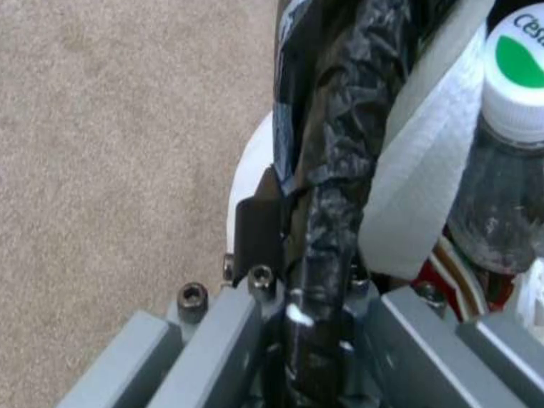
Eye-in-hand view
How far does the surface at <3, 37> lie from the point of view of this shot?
47.0 centimeters.

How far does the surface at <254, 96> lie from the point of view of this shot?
63.0 centimeters.

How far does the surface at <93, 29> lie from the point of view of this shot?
53.5 centimeters.

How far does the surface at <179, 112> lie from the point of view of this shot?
55.3 centimeters.

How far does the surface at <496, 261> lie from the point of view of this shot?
15.7 centimeters.

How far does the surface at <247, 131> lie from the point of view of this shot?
59.8 centimeters.

